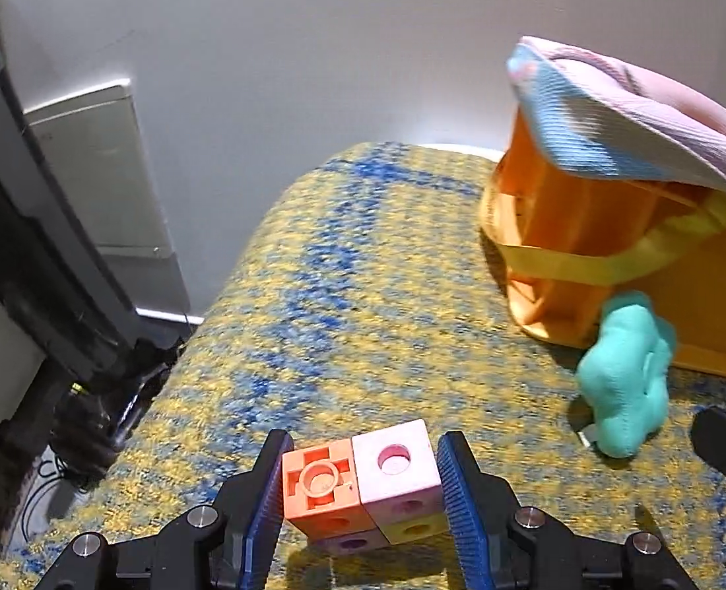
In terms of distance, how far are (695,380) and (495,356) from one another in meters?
0.147

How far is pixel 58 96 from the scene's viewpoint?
1.476 feet

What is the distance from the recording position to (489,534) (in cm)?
6.6

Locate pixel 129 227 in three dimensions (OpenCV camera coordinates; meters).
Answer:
(-0.401, -0.126, 0.611)

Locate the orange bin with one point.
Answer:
[637,281]

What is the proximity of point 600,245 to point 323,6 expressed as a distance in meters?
0.374

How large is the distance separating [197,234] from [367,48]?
0.393 metres

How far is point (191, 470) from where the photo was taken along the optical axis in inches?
5.99

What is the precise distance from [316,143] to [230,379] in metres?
0.367

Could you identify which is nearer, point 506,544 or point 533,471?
point 506,544

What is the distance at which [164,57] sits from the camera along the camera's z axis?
411 mm

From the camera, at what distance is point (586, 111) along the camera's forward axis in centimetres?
12.9

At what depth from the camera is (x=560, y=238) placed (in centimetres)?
19.0

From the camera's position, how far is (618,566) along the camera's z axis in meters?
0.055

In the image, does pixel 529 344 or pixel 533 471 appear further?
pixel 529 344

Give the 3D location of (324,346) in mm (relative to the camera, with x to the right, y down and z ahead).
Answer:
(-20, 26, 205)

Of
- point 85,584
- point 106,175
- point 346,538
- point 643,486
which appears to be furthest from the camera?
point 106,175

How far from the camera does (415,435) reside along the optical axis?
100mm
